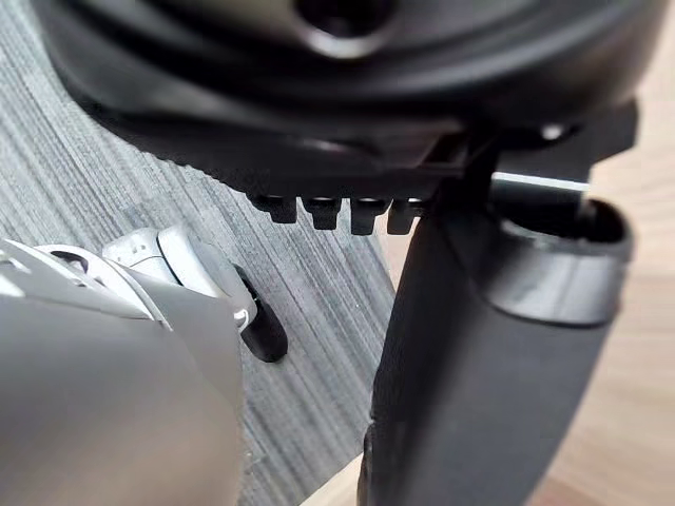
The point at x=597, y=432 sits 29 centimetres from the camera.
Seen from the camera, the point at x=186, y=355 lies at a depth of 12 centimetres.
The point at x=166, y=206 is at a depth of 52 centimetres.
The distance separating the point at x=597, y=432 and the point at x=186, y=355 is roughly 36 centimetres.
As far as I can tell, the point at x=258, y=236 is 57 centimetres from the camera.
Measured in 3D, the distance from the point at x=556, y=482 to the point at x=404, y=397 is 44 centimetres.
